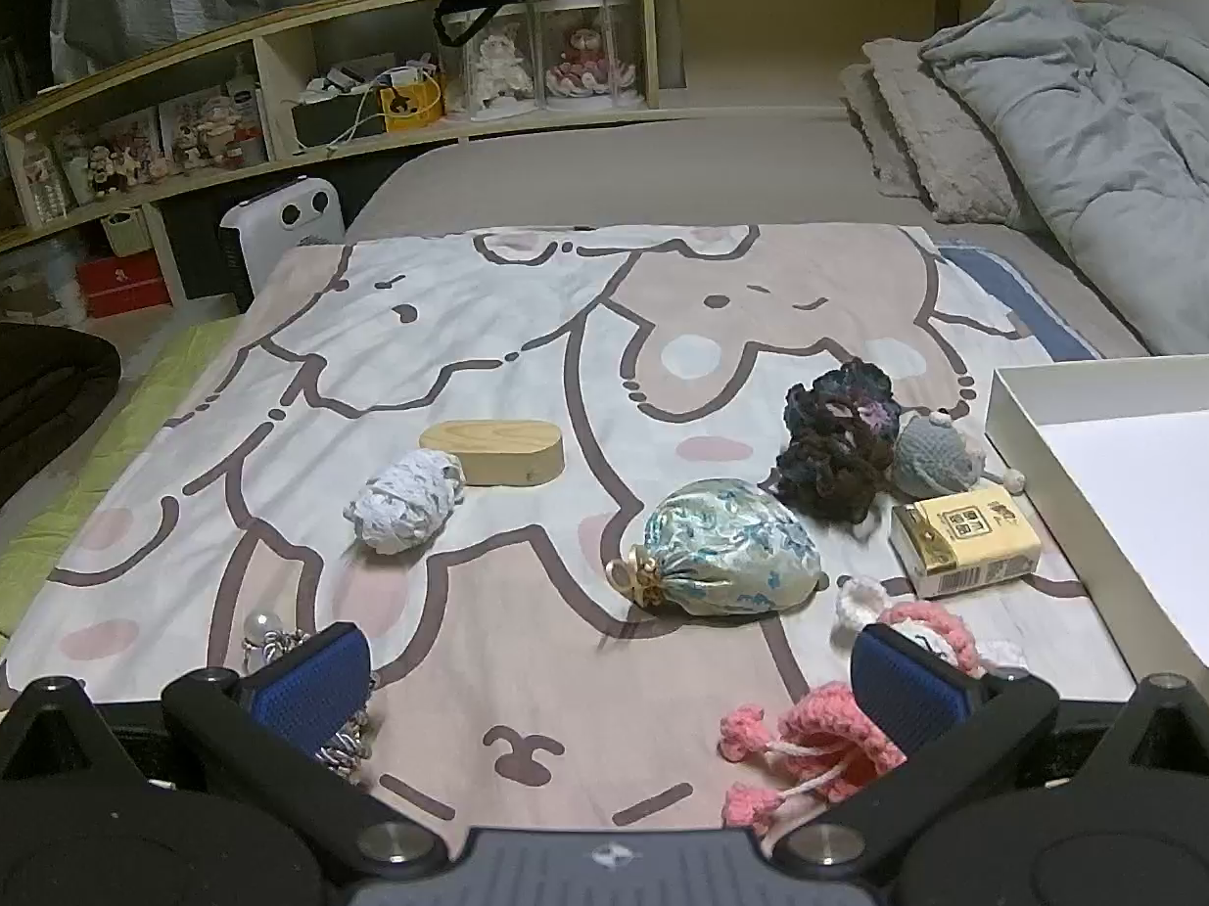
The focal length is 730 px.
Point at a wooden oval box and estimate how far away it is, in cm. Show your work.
Location: (495, 453)
Opposite edges: (445, 453), (563, 453)
Span in the image = 563 - 445 = 118 px
True span ~ 7.2 cm
Distance = focal length * true span / span in the image = 730 * 7.2 / 118 = 44.5 cm
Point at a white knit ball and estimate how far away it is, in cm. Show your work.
Location: (404, 502)
Opposite edges: (382, 470), (438, 536)
Span in the image = sqrt((438 - 382)**2 + (536 - 470)**2) = 87 px
True span ~ 4.8 cm
Distance = focal length * true span / span in the image = 730 * 4.8 / 87 = 40.3 cm
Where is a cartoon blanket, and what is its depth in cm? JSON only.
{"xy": [417, 353], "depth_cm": 58.1}
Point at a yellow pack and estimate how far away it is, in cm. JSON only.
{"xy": [970, 541], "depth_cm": 35.1}
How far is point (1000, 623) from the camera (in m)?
0.332
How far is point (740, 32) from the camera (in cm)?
128.9
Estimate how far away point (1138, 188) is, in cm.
62.3
